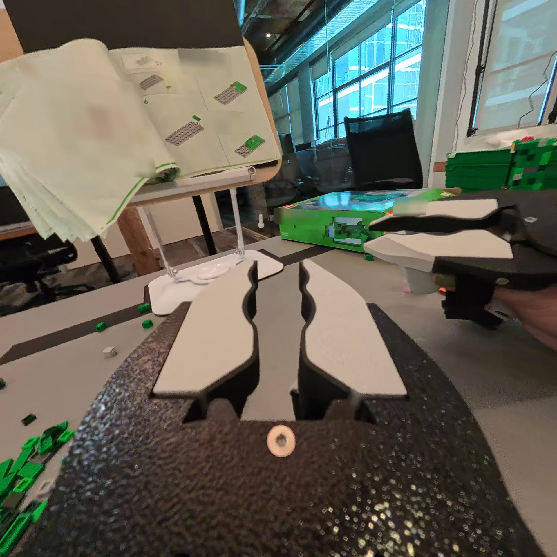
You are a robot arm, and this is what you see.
Can you see whether the point at [170, 297] or the point at [356, 166] is farther from the camera?
[A] the point at [356, 166] [B] the point at [170, 297]
A
How far away from the viewer does the point at [421, 397] sit?
[A] 0.3 inches [B] 2.4 inches [C] 0.7 inches [D] 1.3 inches
B
I need to know which of the point at [329, 330] and the point at [555, 513] is farther from the camera.
[A] the point at [329, 330] [B] the point at [555, 513]
B
Distance between the point at [421, 397] and the point at [329, 330] please
Use inches.
1.2 inches
